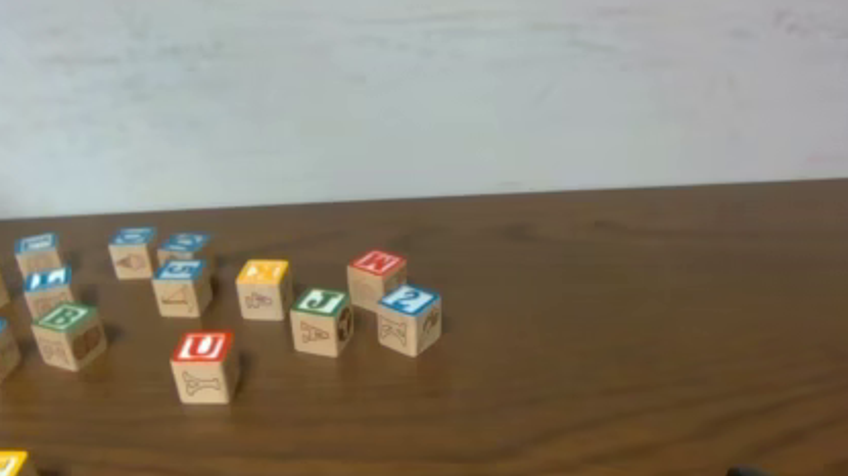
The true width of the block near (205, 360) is 36mm.
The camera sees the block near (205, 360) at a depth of 369mm.
